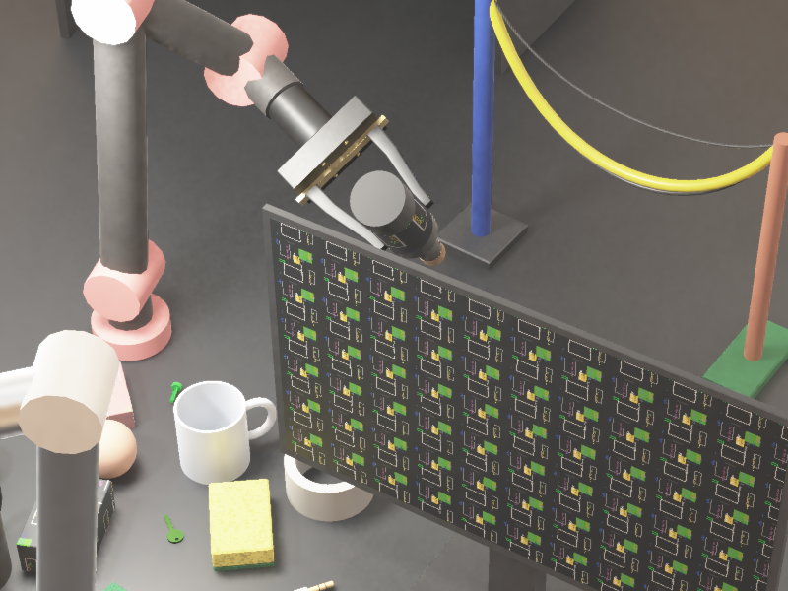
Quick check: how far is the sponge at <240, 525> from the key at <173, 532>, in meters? 0.08 m
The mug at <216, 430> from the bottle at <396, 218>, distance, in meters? 0.34 m
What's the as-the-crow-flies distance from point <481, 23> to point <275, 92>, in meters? 0.27 m
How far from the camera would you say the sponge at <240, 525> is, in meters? 2.28 m
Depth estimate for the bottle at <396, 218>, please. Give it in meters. 2.16 m
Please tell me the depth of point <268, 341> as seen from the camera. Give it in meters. 2.53 m
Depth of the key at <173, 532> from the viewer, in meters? 2.31 m
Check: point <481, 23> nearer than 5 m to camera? yep
